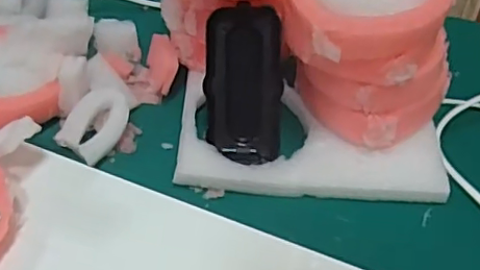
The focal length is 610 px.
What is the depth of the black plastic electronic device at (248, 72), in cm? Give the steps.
Endpoints: (243, 1), (243, 164)
Physical size ≈ 11.4 cm
Size in pixels = 164 − 1 = 163 px
Distance = focal length × physical size ÷ size in pixels = 610 × 11.4 ÷ 163 = 42.7 cm
